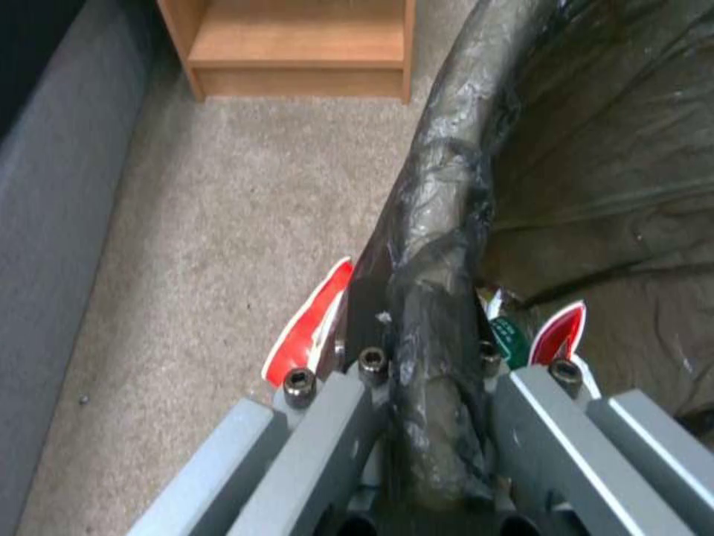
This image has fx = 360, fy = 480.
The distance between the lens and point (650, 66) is 18.3cm.
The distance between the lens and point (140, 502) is 42.3cm.
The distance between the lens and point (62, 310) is 46.9cm.
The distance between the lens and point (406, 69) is 60.4cm.
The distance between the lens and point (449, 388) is 9.3cm.
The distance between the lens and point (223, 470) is 7.4cm.
